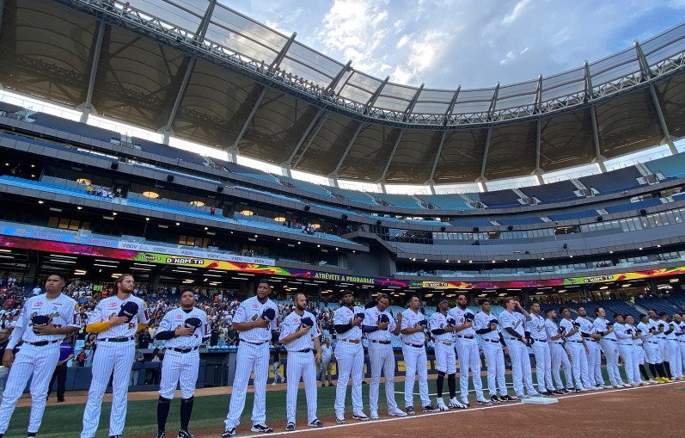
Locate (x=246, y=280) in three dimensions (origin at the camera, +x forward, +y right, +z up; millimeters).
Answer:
(28723, -7381, -4696)

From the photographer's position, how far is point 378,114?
122 feet

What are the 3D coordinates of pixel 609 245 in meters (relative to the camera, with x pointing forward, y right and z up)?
(36.52, 24.95, -2.49)

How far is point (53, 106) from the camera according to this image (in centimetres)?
3266

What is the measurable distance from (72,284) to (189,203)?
9.82 meters

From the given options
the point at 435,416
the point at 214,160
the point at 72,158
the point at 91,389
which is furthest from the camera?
the point at 214,160

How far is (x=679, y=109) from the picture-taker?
40.1 metres

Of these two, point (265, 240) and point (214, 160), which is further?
point (214, 160)

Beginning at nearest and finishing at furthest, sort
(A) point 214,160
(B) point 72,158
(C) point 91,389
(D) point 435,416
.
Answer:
(C) point 91,389
(D) point 435,416
(B) point 72,158
(A) point 214,160

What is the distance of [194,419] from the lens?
697 centimetres

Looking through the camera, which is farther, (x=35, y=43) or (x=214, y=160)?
(x=214, y=160)

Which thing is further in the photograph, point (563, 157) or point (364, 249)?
point (563, 157)

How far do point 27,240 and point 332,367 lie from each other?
56.8ft

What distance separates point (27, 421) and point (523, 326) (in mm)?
10734

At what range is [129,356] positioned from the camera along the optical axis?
5055mm

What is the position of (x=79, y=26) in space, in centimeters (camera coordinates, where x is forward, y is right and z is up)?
(2699, -1911, 1396)

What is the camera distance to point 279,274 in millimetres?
27097

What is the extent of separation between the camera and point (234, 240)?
3017 centimetres

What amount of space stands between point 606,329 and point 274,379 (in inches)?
426

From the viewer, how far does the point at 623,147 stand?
148 ft

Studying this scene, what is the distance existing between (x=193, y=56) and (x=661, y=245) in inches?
1686

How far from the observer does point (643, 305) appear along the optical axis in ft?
113

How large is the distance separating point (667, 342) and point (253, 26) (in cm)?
3059
